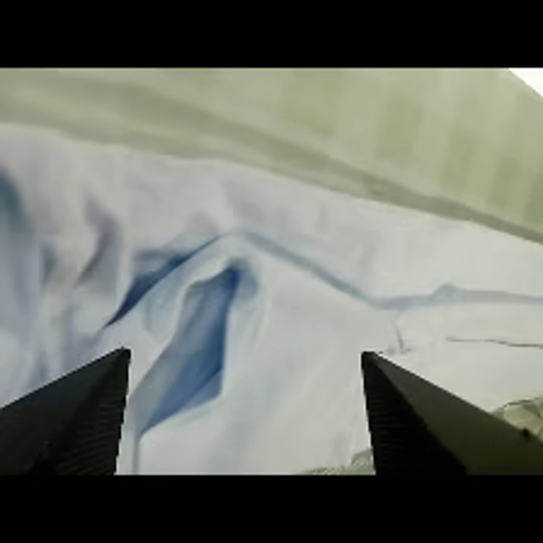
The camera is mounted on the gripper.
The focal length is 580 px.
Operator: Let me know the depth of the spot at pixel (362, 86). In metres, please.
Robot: 0.300
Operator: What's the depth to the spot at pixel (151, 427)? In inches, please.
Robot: 10.6
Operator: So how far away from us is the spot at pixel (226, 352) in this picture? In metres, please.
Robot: 0.287
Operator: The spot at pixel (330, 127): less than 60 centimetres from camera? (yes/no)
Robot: Yes.
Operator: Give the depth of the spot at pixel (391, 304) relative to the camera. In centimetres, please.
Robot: 38.0
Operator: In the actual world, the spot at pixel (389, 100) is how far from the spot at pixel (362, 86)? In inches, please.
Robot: 1.0
